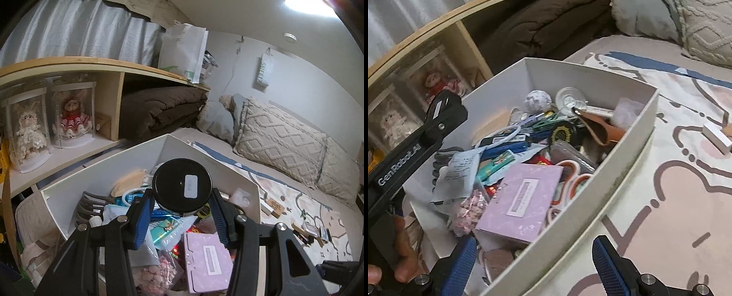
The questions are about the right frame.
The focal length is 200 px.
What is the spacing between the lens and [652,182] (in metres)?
0.27

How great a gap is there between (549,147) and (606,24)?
0.73m

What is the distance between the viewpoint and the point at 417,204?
0.687ft

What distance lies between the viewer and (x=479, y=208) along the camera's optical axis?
0.21 m

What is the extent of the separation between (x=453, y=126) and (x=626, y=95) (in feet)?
0.76

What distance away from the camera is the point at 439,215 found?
24.2 cm

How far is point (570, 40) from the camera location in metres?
0.63

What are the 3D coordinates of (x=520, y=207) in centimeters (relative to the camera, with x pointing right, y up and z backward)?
(-2.8, -5.7, -18.9)

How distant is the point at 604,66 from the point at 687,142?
0.29 metres

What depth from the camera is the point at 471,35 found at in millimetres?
660

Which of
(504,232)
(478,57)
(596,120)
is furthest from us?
(478,57)

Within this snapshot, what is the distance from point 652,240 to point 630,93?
195 millimetres

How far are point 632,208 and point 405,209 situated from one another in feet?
1.64

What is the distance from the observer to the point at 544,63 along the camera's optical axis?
35.3cm

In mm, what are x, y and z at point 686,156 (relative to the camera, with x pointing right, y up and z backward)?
(219, -2, -275)

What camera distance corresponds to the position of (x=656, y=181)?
10.44 inches

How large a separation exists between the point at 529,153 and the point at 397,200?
1.430 ft

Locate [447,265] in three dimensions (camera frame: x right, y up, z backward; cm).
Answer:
(-4.8, -5.3, -7.5)

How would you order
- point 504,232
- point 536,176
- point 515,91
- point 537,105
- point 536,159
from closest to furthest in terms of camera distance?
point 504,232
point 536,176
point 536,159
point 537,105
point 515,91

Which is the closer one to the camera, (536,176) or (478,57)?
(536,176)

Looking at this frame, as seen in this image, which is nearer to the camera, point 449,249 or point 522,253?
point 522,253

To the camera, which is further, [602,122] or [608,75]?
[608,75]

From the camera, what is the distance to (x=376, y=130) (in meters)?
0.43
